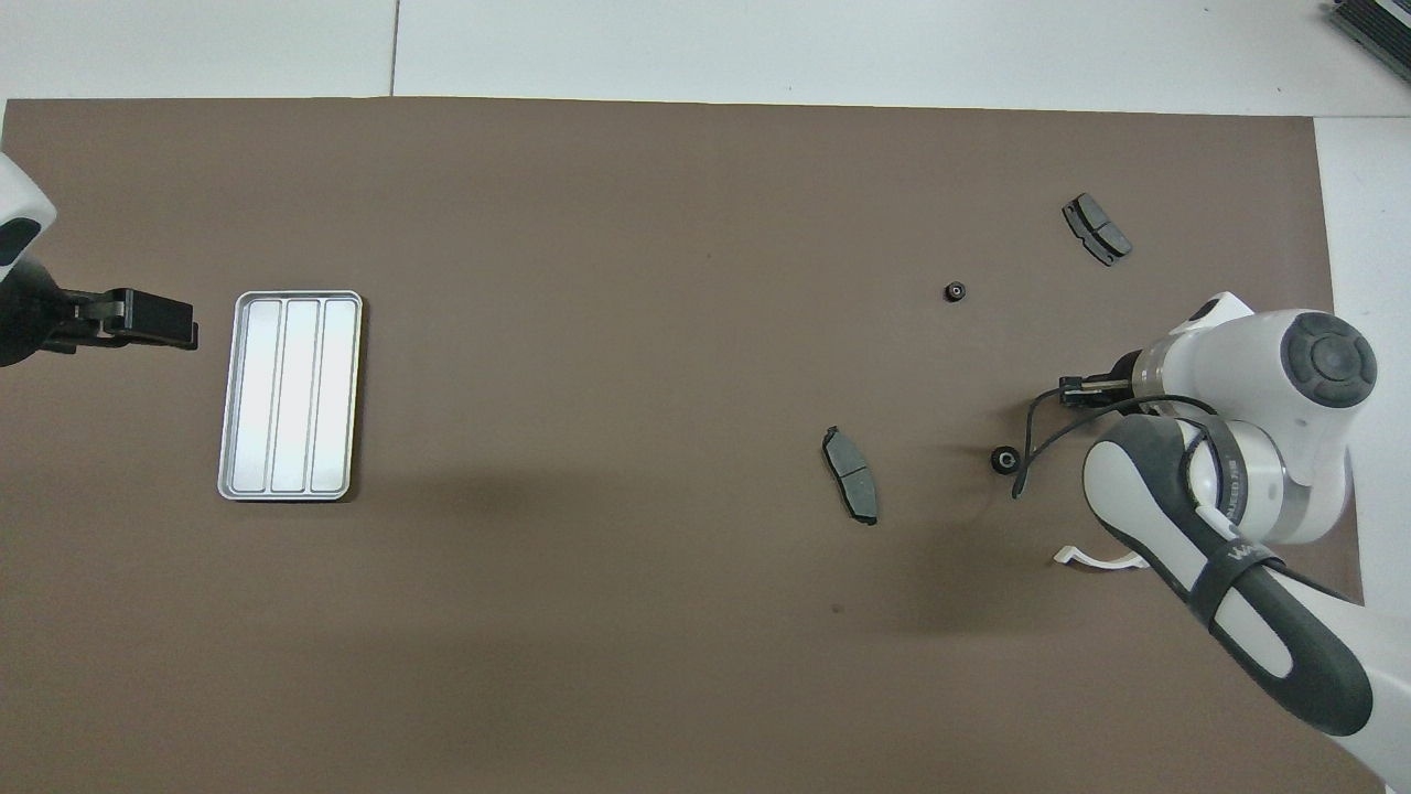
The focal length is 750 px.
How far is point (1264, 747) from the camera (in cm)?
82.9
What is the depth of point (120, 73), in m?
0.938
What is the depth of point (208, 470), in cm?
85.5
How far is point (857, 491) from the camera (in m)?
0.855
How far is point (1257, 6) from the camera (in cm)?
96.1
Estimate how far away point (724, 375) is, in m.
0.886
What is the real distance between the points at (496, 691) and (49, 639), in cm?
49.0
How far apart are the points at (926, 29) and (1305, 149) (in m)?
0.485
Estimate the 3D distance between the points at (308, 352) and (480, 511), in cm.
27.8
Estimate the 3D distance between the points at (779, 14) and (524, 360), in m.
0.542
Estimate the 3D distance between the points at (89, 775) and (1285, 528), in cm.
115.9
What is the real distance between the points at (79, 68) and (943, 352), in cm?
111.7
